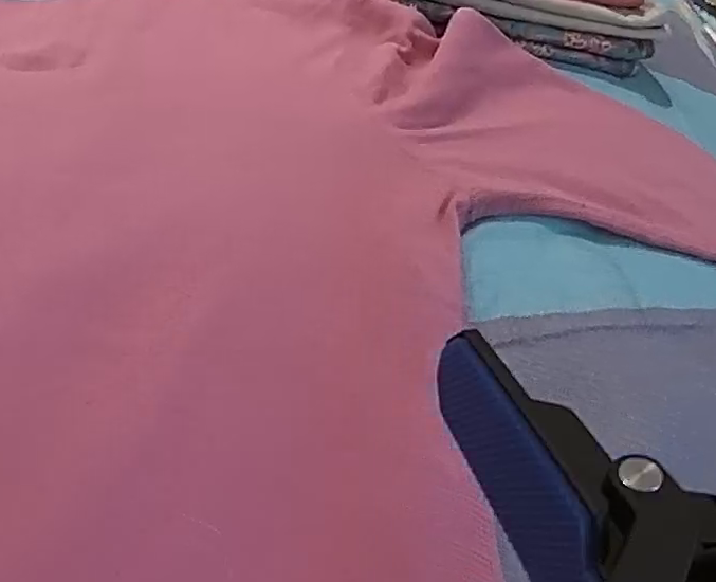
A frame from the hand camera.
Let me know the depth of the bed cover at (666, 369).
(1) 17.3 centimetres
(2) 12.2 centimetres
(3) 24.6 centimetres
3
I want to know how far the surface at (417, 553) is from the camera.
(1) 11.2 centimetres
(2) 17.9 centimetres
2
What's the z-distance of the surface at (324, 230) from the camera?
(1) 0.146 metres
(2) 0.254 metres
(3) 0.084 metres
2
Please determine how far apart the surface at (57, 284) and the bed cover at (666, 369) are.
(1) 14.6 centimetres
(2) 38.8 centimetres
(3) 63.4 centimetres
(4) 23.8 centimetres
4
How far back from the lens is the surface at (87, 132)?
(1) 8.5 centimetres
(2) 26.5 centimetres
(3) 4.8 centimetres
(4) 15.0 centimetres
2
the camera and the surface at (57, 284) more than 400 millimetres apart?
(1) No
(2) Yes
1
